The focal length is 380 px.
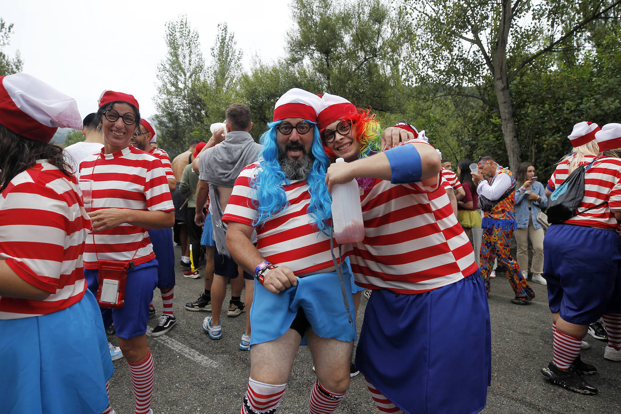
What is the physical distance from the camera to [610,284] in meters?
2.92

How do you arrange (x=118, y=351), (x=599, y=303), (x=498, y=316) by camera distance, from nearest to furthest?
(x=599, y=303)
(x=118, y=351)
(x=498, y=316)

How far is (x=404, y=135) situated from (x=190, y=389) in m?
2.48

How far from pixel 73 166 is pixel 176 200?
531 centimetres

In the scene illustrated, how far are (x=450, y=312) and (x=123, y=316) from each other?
1.78m

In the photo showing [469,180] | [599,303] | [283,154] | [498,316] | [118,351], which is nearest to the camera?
[283,154]

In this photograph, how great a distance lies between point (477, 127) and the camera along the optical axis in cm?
1035

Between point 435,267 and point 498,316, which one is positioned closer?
point 435,267

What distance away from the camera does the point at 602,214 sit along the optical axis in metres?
2.97

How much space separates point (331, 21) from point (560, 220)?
16.8 meters

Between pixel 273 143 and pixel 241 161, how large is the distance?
181cm

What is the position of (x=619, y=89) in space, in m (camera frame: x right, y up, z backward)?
(5.79, 2.21, -7.18)

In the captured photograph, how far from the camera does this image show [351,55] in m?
17.5

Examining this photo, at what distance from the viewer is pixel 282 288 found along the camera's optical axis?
1558mm

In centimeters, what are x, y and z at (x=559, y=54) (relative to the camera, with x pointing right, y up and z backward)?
(756, 463, -1162)

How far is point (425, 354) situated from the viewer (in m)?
1.60

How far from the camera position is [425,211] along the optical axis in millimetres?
1634

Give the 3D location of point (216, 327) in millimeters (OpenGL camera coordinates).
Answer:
(-933, -1198, -3811)

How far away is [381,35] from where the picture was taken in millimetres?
17625

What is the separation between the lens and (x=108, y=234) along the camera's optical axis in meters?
2.26

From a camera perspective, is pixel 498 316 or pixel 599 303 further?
pixel 498 316

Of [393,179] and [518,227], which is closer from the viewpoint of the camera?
[393,179]

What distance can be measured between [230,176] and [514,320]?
368cm
